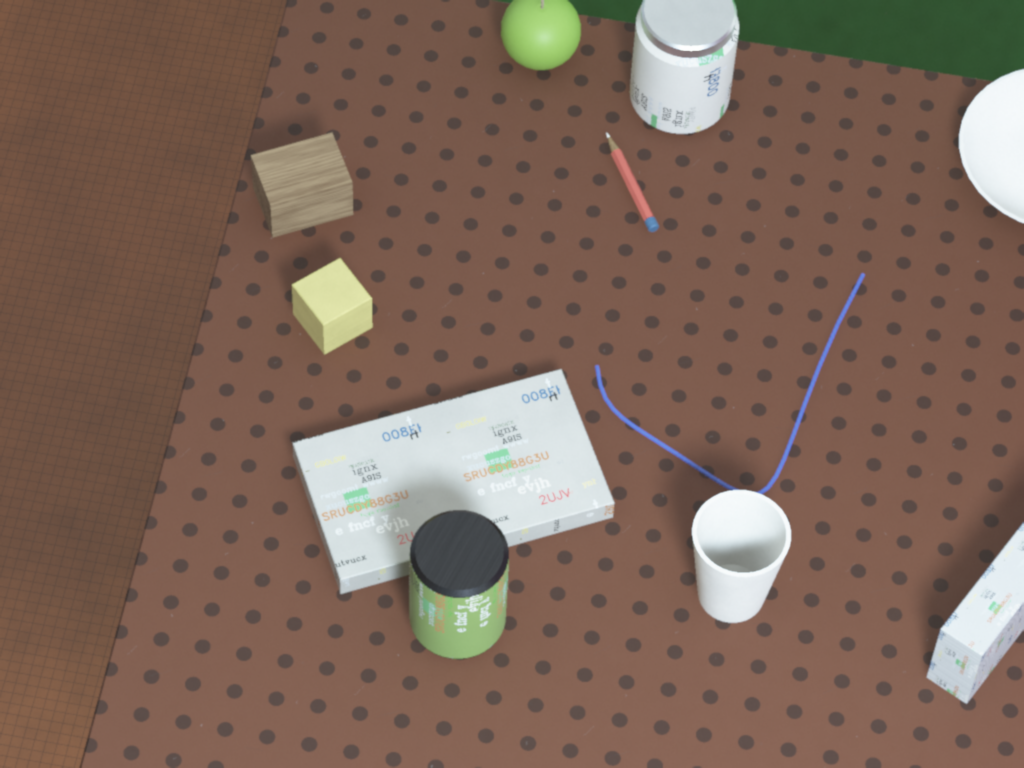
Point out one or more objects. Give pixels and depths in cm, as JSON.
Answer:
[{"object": "jar", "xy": [683, 62], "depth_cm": 281.1}, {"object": "cube", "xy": [332, 306], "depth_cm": 274.9}]

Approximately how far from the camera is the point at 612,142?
9.465 ft

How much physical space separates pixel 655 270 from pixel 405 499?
1.008 feet

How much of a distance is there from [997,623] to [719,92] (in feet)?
1.781

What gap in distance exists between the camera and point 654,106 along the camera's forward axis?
287.2cm

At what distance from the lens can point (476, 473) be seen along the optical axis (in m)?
2.699

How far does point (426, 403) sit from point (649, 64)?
13.36 inches

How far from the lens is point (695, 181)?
9.435 ft

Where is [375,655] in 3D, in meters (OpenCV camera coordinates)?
(-0.104, 0.208, 2.642)

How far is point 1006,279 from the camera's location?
2.834 m

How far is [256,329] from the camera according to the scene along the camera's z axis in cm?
279.0

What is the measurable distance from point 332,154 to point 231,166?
1197mm

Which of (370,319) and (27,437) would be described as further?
(27,437)

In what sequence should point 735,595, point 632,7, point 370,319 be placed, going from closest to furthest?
point 735,595
point 370,319
point 632,7

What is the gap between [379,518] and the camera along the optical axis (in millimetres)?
2676

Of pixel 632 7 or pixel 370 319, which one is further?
pixel 632 7

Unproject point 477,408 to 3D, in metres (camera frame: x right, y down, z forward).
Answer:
(-0.027, 0.019, 2.729)

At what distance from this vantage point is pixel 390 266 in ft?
9.267
